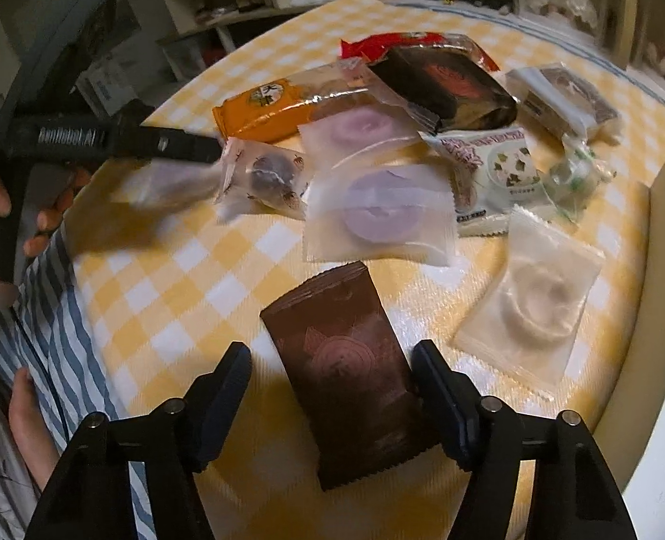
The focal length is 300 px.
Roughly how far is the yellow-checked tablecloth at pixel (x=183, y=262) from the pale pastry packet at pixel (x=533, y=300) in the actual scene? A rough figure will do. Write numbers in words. Eighteen centimetres.
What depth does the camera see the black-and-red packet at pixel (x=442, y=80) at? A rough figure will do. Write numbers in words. Fourteen centimetres.
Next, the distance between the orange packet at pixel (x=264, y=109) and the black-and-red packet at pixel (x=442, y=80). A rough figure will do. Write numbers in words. Eleven centimetres.
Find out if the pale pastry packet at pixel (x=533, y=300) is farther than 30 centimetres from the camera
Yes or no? No.
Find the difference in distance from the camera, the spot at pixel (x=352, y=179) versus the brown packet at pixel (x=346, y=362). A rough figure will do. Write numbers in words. Four centimetres.
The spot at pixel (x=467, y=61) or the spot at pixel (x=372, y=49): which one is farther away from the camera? The spot at pixel (x=372, y=49).
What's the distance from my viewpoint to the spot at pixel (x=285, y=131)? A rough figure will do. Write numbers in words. Eighteen centimetres.
